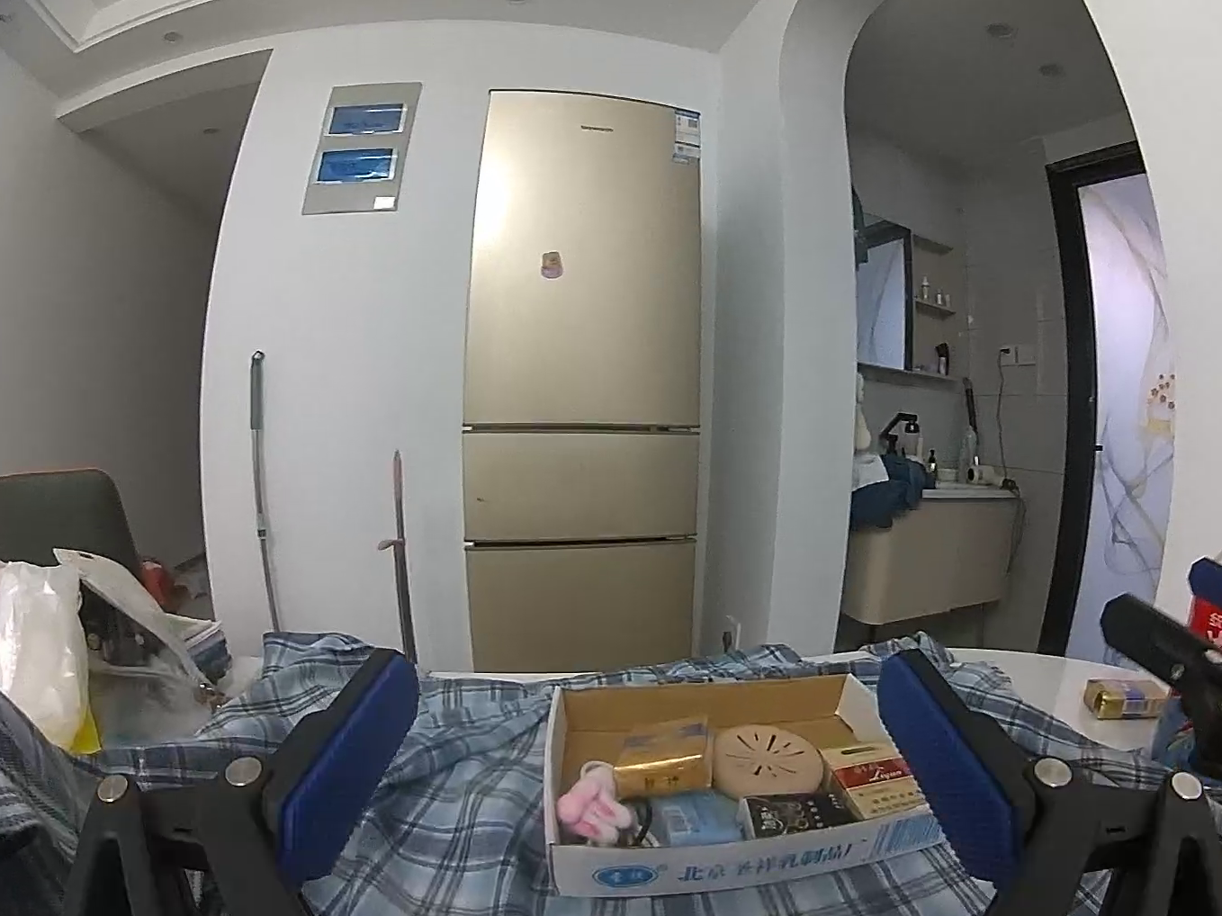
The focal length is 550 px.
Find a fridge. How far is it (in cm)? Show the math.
Position in the image: (582, 337)
Edge pixels: (464, 380), (699, 382)
Size in the image = √((699 - 464)² + (382 - 380)²) = 235 px
True size ≈ 51.8 cm
Distance from the camera = focal length · true size / size in the image = 550 · 51.8 / 235 = 121.2 cm
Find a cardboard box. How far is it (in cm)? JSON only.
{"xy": [831, 711], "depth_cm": 42.4}
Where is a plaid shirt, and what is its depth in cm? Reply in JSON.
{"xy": [442, 906], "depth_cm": 20.7}
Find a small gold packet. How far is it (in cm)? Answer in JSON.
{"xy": [667, 756], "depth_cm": 28.6}
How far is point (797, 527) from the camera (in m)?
1.45
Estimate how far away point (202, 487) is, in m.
1.35
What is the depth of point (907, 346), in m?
2.01
